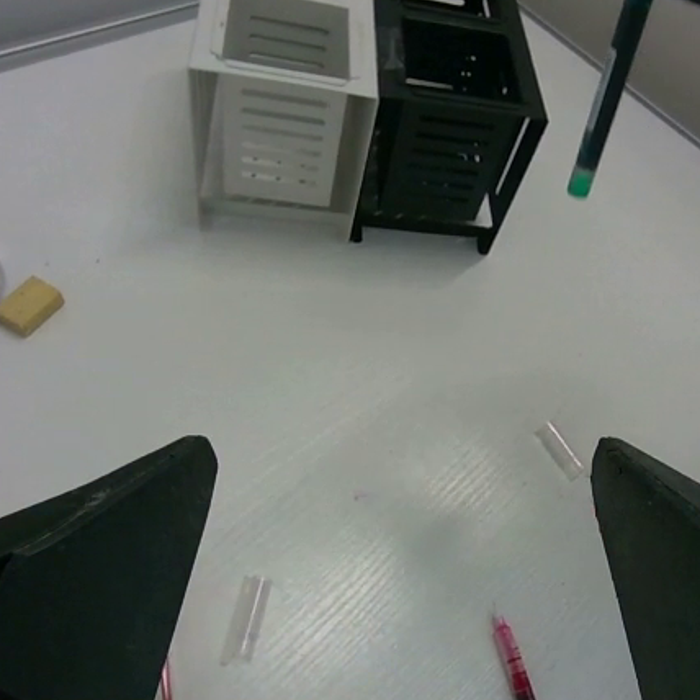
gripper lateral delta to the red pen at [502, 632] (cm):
4.9 right
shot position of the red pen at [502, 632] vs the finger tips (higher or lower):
lower
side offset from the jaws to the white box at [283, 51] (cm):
9.0 left
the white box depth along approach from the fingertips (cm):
36.3
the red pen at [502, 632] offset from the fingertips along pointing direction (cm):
3.3
